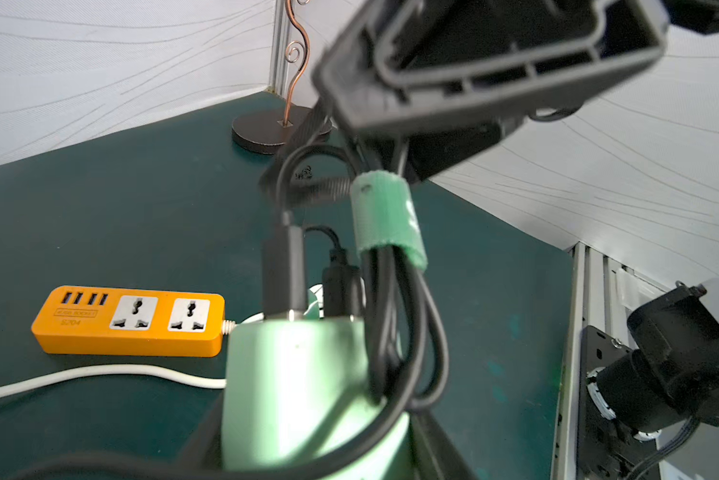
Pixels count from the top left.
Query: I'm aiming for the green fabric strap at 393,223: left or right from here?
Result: right
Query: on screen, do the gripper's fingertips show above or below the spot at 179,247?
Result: below
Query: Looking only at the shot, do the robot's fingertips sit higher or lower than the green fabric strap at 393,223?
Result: lower
